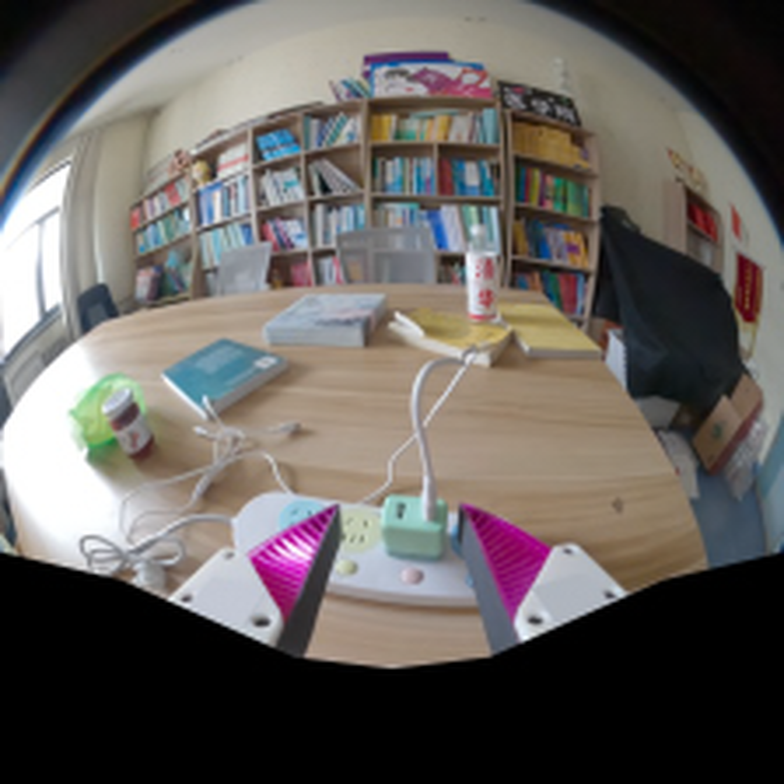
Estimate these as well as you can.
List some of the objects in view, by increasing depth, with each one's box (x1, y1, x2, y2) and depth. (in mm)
1. white power strip: [234, 494, 476, 606]; 186 mm
2. teal book: [161, 340, 287, 420]; 455 mm
3. clear plastic bottle: [466, 224, 500, 322]; 529 mm
4. open yellow book: [388, 308, 511, 368]; 532 mm
5. open yellow book: [500, 304, 602, 360]; 559 mm
6. thick gray book: [262, 294, 385, 346]; 560 mm
7. gray mesh chair: [336, 228, 438, 284]; 1280 mm
8. wooden bookshelf: [178, 94, 598, 315]; 1550 mm
9. gray mesh chair: [214, 242, 270, 298]; 1729 mm

